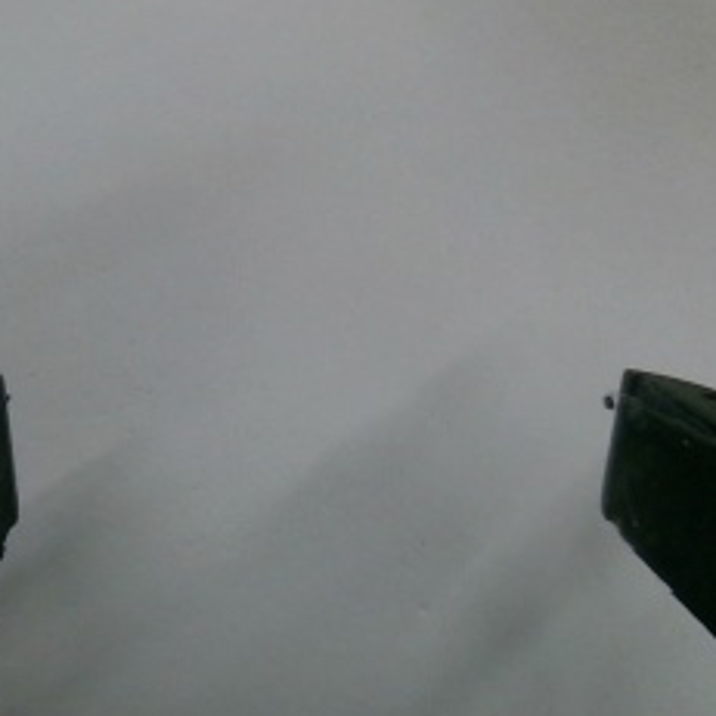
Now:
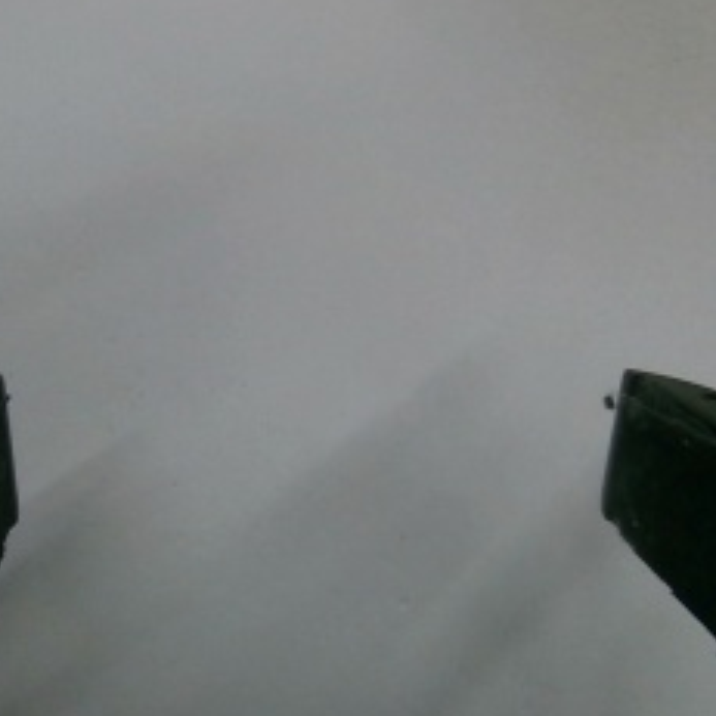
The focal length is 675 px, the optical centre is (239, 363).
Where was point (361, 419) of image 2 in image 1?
[372, 425]
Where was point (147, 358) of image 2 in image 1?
[163, 360]
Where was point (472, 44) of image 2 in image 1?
[489, 57]
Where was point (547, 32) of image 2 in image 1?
[563, 45]
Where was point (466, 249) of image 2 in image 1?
[479, 259]
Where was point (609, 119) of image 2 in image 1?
[623, 132]
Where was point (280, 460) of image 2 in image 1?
[292, 463]
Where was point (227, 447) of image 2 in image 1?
[240, 450]
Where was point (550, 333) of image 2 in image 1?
[560, 344]
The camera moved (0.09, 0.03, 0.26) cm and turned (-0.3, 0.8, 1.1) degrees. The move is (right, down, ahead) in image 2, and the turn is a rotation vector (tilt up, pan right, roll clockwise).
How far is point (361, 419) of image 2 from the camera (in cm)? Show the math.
Match in image 1: (372, 425)
Lens distortion: small
With the camera's turn undone = (372, 425) rotated by (0.3, -0.8, -1.1) degrees = (363, 419)
Shift in x = 363 − 361 = 2 px, too small to triangulate
Estimated depth ≈ 12.6 cm
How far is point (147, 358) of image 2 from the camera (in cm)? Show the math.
Match in image 1: (163, 360)
Lens distortion: small
With the camera's turn undone = (163, 360) rotated by (0.3, -0.8, -1.1) degrees = (153, 358)
Shift in x = 153 − 147 = 6 px, too small to triangulate
Estimated depth ≈ 13.0 cm
